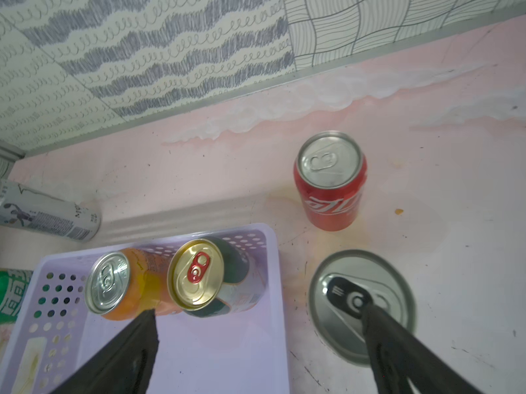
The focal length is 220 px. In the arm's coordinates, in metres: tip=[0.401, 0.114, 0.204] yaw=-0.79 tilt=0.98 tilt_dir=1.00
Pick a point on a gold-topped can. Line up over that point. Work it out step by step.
Gold-topped can: at (216, 284)
Spot straight below the gripper: (309, 318)
Gap right in the picture ~ -0.059 m
Gap up in the picture ~ 0.023 m
Picture right, in the arm's axes = (cos(yaw), sin(yaw)) = (cos(-0.79), sin(-0.79)) = (0.704, -0.710)
Picture up, in the arm's axes = (-sin(yaw), cos(yaw)) = (0.710, 0.704)
Move = gap right * picture right + gap up * picture up = -0.059 * (0.704, -0.710) + 0.023 * (0.710, 0.704) = (-0.025, 0.058) m
Goal = tip + move = (0.401, 0.114) + (-0.025, 0.058) = (0.376, 0.172) m
Length of the move = sqrt((-0.025)**2 + 0.058**2) = 0.063 m
Lined up to begin with (within 0.02 m)? 0.063 >= 0.02, so no
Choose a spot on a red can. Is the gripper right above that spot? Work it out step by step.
Red can: at (330, 163)
Spot straight below the gripper: (309, 318)
Gap right in the picture ~ 0.043 m
Gap up in the picture ~ 0.111 m
Picture right, in the arm's axes = (cos(yaw), sin(yaw)) = (cos(-0.79), sin(-0.79)) = (0.704, -0.710)
Picture up, in the arm's axes = (-sin(yaw), cos(yaw)) = (0.710, 0.704)
Move = gap right * picture right + gap up * picture up = 0.043 * (0.704, -0.710) + 0.111 * (0.710, 0.704) = (0.109, 0.048) m
Goal = tip + move = (0.401, 0.114) + (0.109, 0.048) = (0.510, 0.162) m
Length of the move = sqrt(0.109**2 + 0.048**2) = 0.119 m
Lined up (within 0.02 m)? 0.119 >= 0.02, so no
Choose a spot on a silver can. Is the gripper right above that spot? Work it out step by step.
Silver can: at (5, 203)
Spot straight below the gripper: (309, 318)
Gap right in the picture ~ -0.367 m
Gap up in the picture ~ 0.123 m
Picture right, in the arm's axes = (cos(yaw), sin(yaw)) = (cos(-0.79), sin(-0.79)) = (0.704, -0.710)
Picture up, in the arm's axes = (-sin(yaw), cos(yaw)) = (0.710, 0.704)
Move = gap right * picture right + gap up * picture up = -0.367 * (0.704, -0.710) + 0.123 * (0.710, 0.704) = (-0.171, 0.347) m
Goal = tip + move = (0.401, 0.114) + (-0.171, 0.347) = (0.230, 0.461) m
Length of the move = sqrt((-0.171)**2 + 0.347**2) = 0.387 m
Lined up (within 0.02 m)? 0.387 >= 0.02, so no
